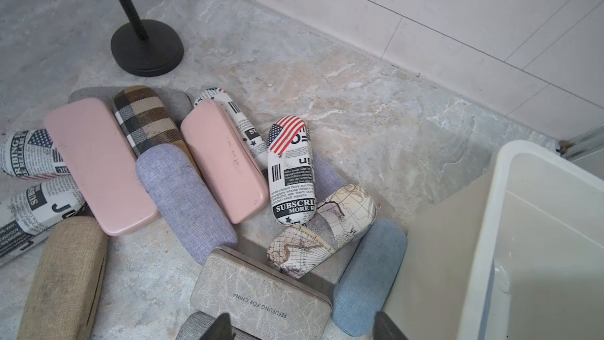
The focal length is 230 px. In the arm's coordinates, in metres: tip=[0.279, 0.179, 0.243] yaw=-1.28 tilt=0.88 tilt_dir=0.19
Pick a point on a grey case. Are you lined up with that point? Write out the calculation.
Grey case: at (260, 305)
Spot straight below the gripper: (281, 307)
Offset right in the image ≈ -0.025 m
Offset up in the image ≈ 0.001 m
Image right, in the arm's axes = (cos(yaw), sin(yaw)) = (cos(-1.28), sin(-1.28)) = (0.287, -0.958)
Image up, in the arm's axes = (-sin(yaw), cos(yaw)) = (0.958, 0.287)
Move = offset right × image right + offset up × image up = -0.025 × (0.287, -0.958) + 0.001 × (0.958, 0.287) = (-0.006, 0.024) m
New position = tip + move = (0.279, 0.179) + (-0.006, 0.024) = (0.273, 0.203) m
Distance to move = √((-0.006)² + 0.024²) = 0.025 m
Lined up (within 0.02 m)? 0.025 ≥ 0.02, so no
